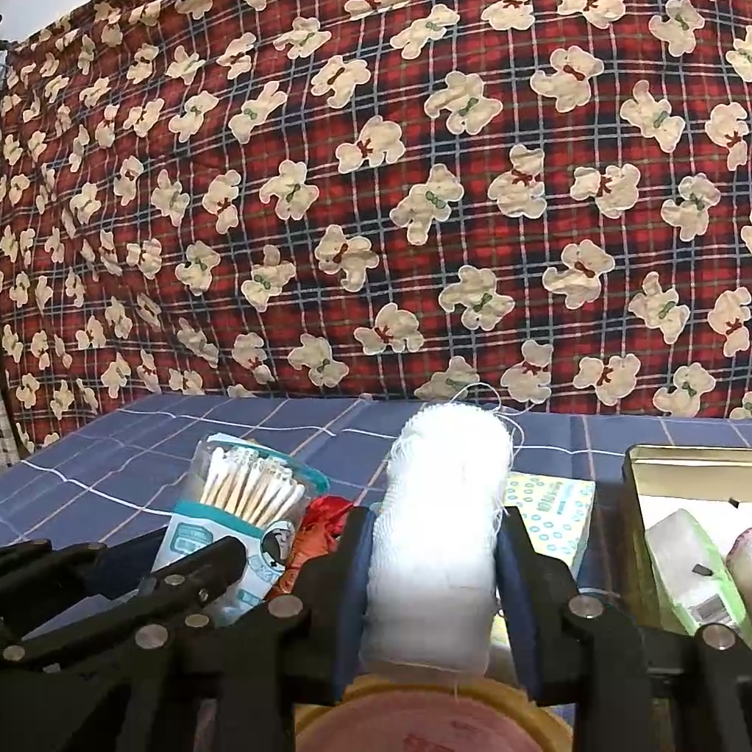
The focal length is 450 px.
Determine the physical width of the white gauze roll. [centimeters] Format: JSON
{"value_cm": 3.0}
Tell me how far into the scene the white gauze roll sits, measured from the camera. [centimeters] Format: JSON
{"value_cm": 9.8}
